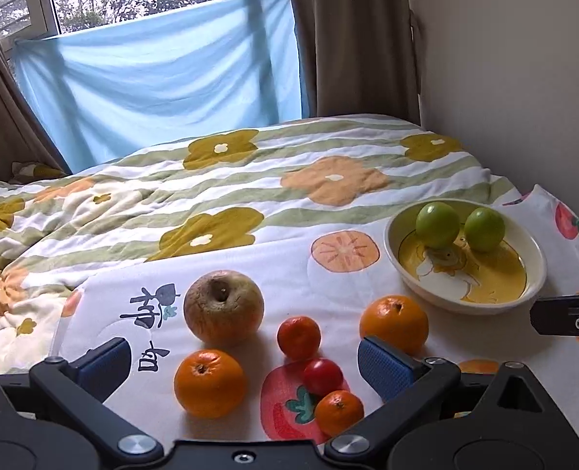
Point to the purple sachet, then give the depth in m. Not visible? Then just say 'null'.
null
Find a large apple. Give the pixel, then the depth in m. Not visible? Then just say 'null'.
column 224, row 305, 0.301 meters
Locate a red tomato with one point. Not visible? Then just say 'null'.
column 323, row 376
